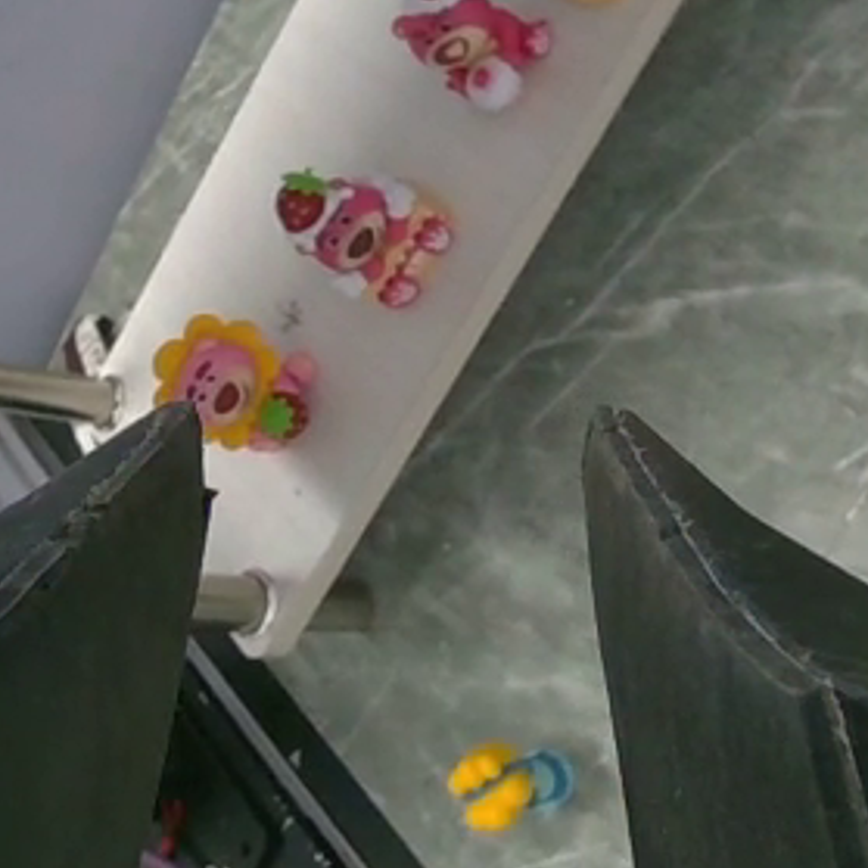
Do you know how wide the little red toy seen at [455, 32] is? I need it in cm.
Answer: 5.4
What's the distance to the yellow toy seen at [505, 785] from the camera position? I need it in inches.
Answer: 18.4
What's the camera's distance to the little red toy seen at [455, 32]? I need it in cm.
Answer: 47.4
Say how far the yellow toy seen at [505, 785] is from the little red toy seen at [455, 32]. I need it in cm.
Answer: 29.0
